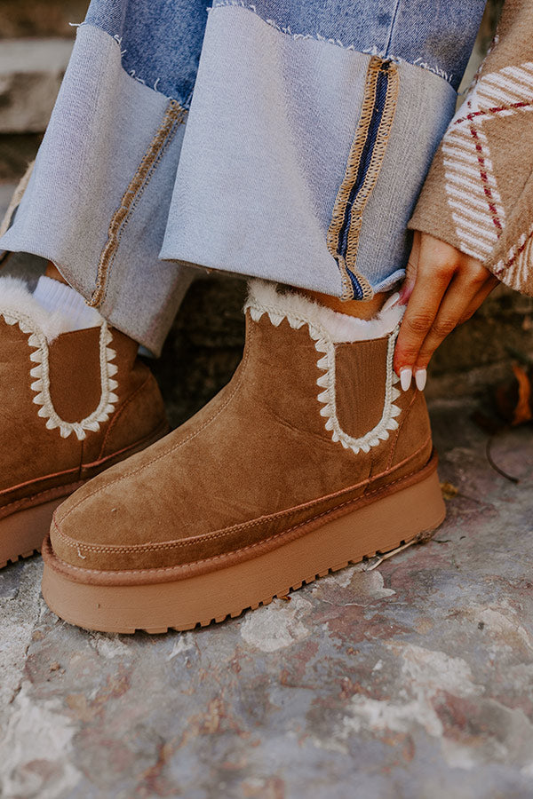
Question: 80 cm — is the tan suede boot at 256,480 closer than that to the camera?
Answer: Yes.

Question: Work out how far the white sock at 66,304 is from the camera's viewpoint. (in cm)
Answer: 63.7 cm.

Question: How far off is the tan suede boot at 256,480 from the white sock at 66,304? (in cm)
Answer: 18.5 cm.

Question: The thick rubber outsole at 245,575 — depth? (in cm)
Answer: 58.8 cm.

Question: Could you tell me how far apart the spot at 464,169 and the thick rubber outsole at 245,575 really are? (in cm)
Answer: 29.2 cm.

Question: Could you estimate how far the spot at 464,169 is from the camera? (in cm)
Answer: 56.6 cm.

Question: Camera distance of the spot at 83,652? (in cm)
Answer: 56.1 cm.

